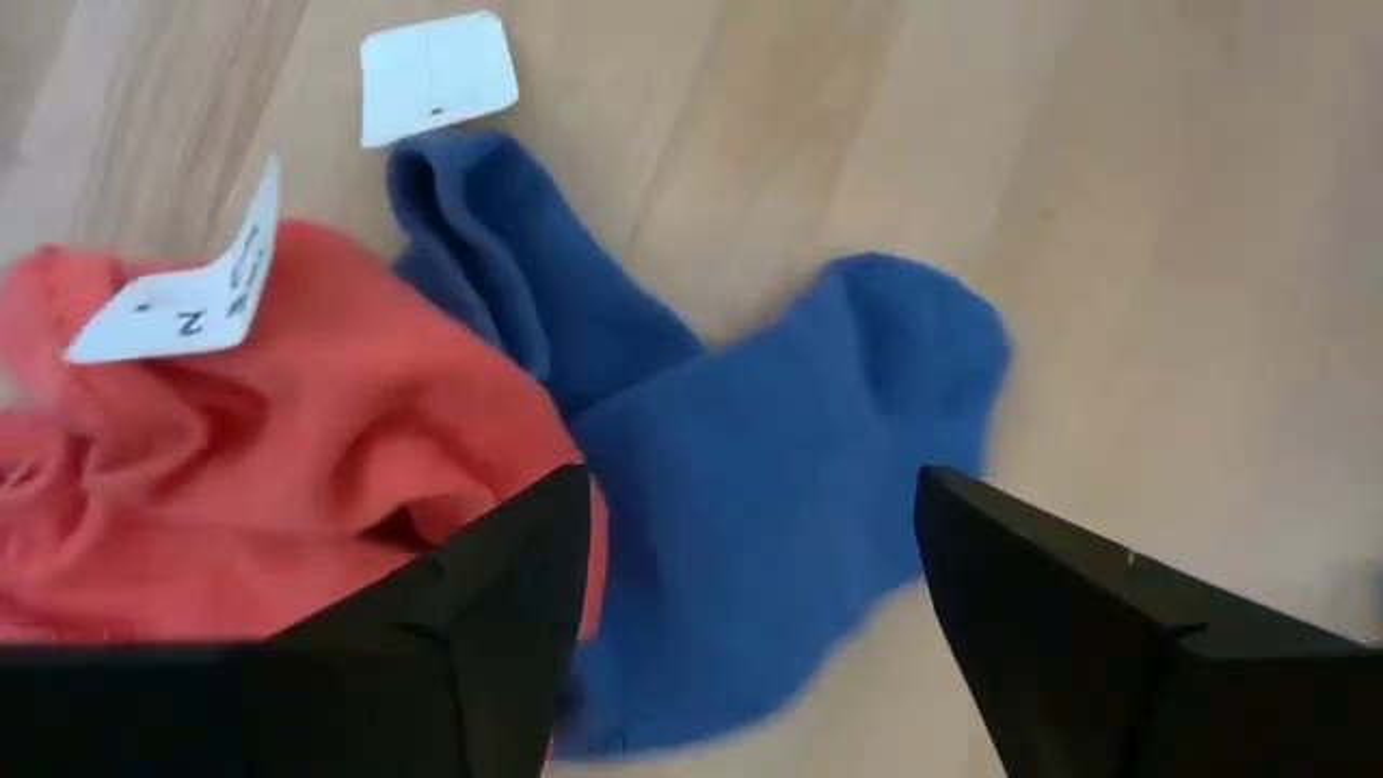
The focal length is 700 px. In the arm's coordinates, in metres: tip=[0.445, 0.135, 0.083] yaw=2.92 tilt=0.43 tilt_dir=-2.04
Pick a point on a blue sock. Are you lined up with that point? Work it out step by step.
Blue sock: pixel (757, 498)
Where the gripper would land: (705, 478)
Gap right in the image ~ 0.012 m
Gap up in the image ~ -0.005 m
Image right, in the arm's axes = (cos(yaw), sin(yaw)) = (cos(2.92), sin(2.92)) = (-0.976, 0.220)
Image up, in the arm's axes = (-sin(yaw), cos(yaw)) = (-0.220, -0.976)
Move = gap right * image right + gap up * image up = 0.012 * (-0.976, 0.220) + (-0.005) * (-0.220, -0.976) = (-0.011, 0.008) m
Target = tip + move = (0.445, 0.135) + (-0.011, 0.008) = (0.434, 0.143) m
Length of the move = sqrt((-0.011)**2 + 0.008**2) = 0.014 m
Lined up (within 0.02 m)? 0.014 < 0.02, so yes
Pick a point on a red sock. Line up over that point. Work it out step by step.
Red sock: pixel (240, 457)
Where the gripper would land: (705, 478)
Gap right in the image ~ -0.096 m
Gap up in the image ~ 0.006 m
Image right, in the arm's axes = (cos(yaw), sin(yaw)) = (cos(2.92), sin(2.92)) = (-0.976, 0.220)
Image up, in the arm's axes = (-sin(yaw), cos(yaw)) = (-0.220, -0.976)
Move = gap right * image right + gap up * image up = -0.096 * (-0.976, 0.220) + 0.006 * (-0.220, -0.976) = (0.092, -0.027) m
Target = tip + move = (0.445, 0.135) + (0.092, -0.027) = (0.537, 0.108) m
Length of the move = sqrt(0.092**2 + (-0.027)**2) = 0.096 m
Already lined up (within 0.02 m)? 0.096 >= 0.02, so no
